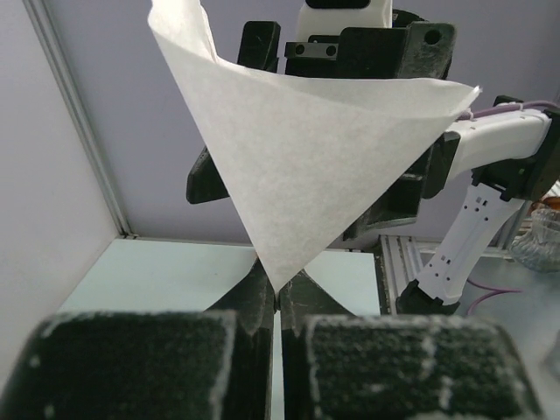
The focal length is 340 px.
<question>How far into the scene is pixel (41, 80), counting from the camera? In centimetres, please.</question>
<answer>71 cm</answer>
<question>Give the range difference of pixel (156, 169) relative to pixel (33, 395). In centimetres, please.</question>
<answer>85 cm</answer>
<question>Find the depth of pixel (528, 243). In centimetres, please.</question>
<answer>80 cm</answer>
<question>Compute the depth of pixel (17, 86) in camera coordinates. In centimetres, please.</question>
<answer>65 cm</answer>
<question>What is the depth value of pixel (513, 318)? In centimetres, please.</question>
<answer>68 cm</answer>
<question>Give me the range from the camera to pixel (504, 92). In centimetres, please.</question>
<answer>67 cm</answer>
